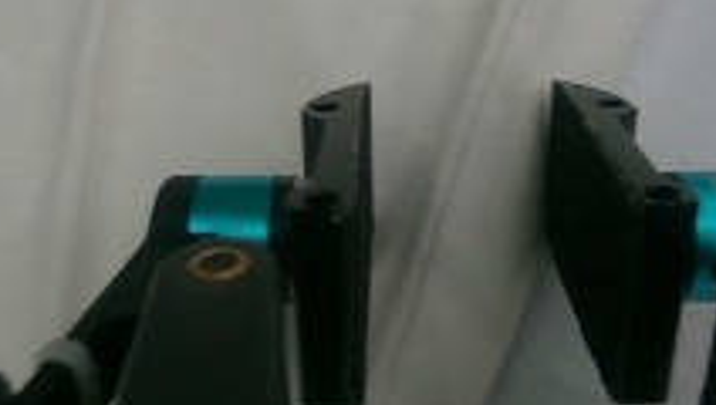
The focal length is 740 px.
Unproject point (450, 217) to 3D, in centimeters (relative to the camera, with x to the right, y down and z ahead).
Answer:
(1.2, 0.2, 9.7)

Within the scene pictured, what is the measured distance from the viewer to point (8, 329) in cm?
10.5

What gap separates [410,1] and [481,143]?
0.121 ft

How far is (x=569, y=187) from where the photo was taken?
0.293 feet

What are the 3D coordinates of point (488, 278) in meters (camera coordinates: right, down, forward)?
(0.017, 0.010, 0.094)

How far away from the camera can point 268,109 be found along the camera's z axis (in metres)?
0.118

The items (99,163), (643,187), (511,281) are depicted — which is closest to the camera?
(643,187)

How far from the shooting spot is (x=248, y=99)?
0.387 ft

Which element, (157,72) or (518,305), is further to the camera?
(157,72)

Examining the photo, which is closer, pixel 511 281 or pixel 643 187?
pixel 643 187

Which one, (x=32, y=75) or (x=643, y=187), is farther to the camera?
(x=32, y=75)

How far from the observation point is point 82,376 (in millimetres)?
66

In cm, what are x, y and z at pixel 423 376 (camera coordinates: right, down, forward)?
(0.8, 2.1, 9.1)

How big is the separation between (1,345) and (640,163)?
8.5 centimetres

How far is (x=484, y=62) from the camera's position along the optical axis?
119mm

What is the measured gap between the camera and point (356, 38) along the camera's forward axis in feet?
0.399

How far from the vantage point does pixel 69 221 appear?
0.367 feet

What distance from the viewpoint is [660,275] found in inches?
2.82

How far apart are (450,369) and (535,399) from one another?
0.058 feet

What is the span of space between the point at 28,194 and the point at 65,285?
0.018m

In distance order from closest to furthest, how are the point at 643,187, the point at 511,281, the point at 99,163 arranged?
the point at 643,187 → the point at 511,281 → the point at 99,163

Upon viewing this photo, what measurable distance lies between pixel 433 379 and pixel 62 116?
0.072m
